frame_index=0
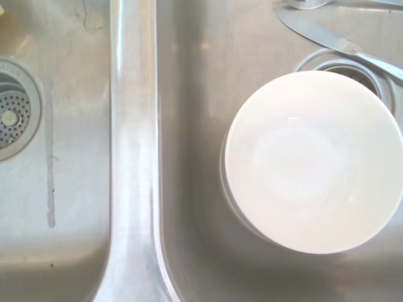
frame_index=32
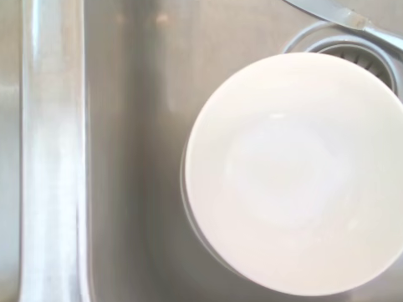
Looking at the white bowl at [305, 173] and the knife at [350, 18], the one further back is the knife.
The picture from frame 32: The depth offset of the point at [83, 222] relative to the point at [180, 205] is -199 millimeters.
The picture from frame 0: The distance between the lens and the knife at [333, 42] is 433 millimeters.
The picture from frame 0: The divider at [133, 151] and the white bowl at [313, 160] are 189 millimeters apart.
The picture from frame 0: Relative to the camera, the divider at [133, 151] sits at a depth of 226 millimeters.
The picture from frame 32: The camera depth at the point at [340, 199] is 347 millimeters.
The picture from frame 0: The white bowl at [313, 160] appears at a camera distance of 349 millimeters.
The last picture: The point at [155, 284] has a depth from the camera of 398 millimeters.
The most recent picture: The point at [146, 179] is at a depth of 421 millimeters.
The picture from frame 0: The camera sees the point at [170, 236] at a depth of 245 millimeters.
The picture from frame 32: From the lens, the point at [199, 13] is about 432 millimeters away.
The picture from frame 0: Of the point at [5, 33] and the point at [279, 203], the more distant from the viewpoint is the point at [5, 33].
